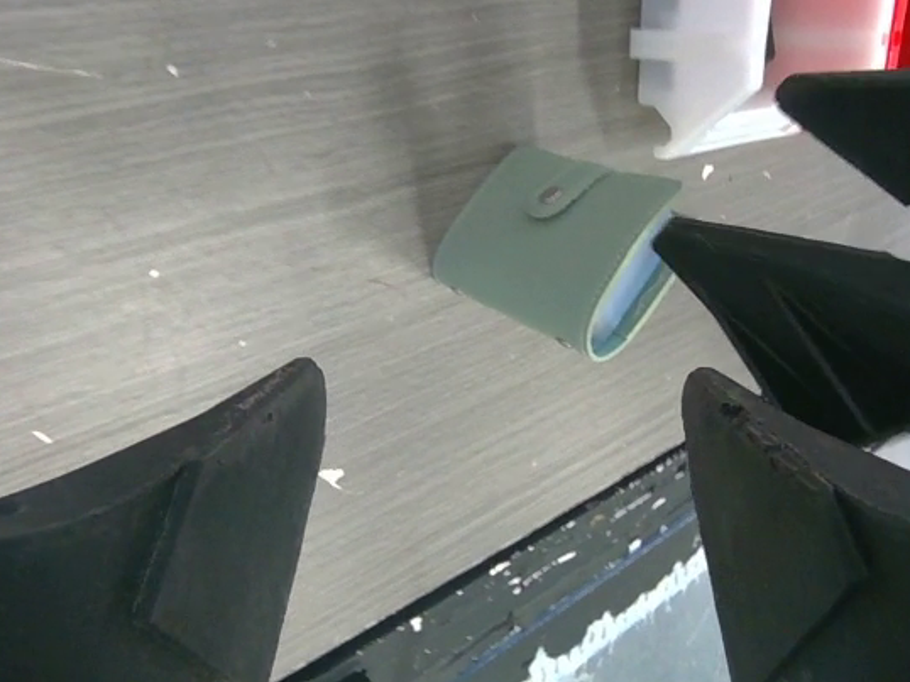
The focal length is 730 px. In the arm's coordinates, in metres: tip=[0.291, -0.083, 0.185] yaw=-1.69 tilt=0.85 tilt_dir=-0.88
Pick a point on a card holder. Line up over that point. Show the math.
Card holder: at (545, 251)
Where the gripper would land: (230, 227)
Error right in the image ≈ 0.098 m
Error up in the image ≈ -0.010 m
Image right, in the arm's axes = (cos(yaw), sin(yaw)) = (cos(-1.69), sin(-1.69)) = (-0.119, -0.993)
Image up, in the arm's axes = (-sin(yaw), cos(yaw)) = (0.993, -0.119)
Move = error right × image right + error up × image up = 0.098 × (-0.119, -0.993) + (-0.010) × (0.993, -0.119) = (-0.022, -0.096) m
New position = tip + move = (0.291, -0.083) + (-0.022, -0.096) = (0.269, -0.179) m
Distance to move = √((-0.022)² + (-0.096)²) = 0.098 m
Lined up to begin with (within 0.02 m)? 0.098 ≥ 0.02, so no
